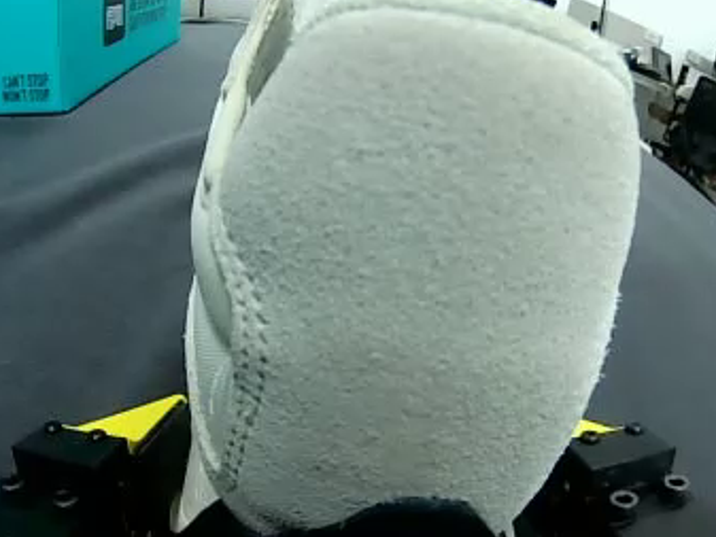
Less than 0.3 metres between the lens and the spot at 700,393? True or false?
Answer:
True
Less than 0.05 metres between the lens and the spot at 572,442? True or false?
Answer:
False
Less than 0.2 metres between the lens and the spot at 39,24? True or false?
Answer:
False
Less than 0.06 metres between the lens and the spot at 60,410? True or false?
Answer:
False
